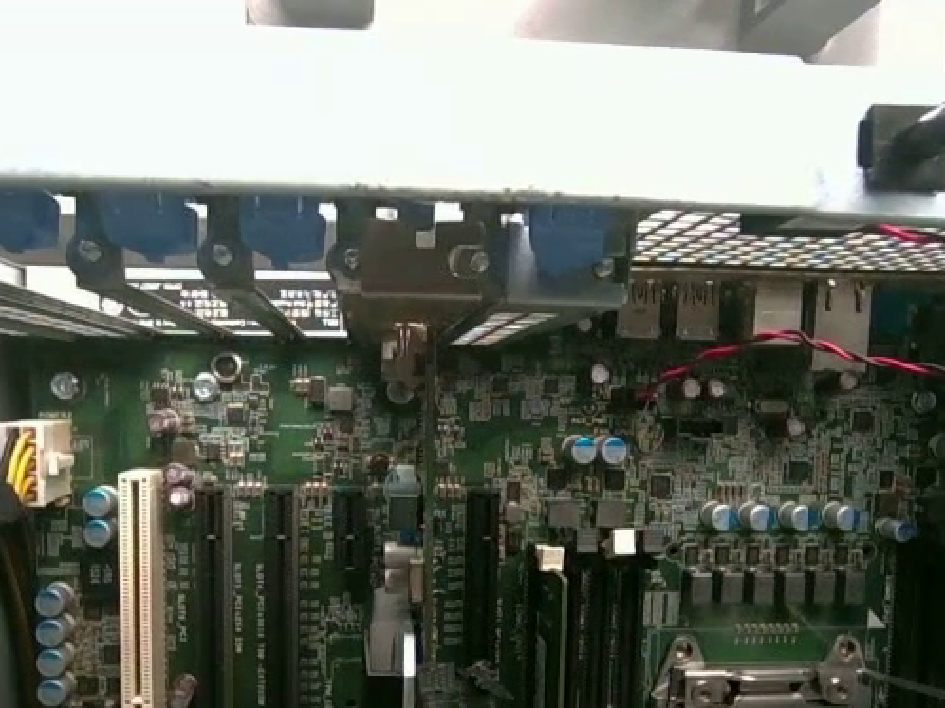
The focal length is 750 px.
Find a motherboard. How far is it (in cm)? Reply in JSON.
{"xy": [581, 543], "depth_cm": 21.7}
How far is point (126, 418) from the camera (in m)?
0.224
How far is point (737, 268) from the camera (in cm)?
19.7
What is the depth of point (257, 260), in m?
0.117
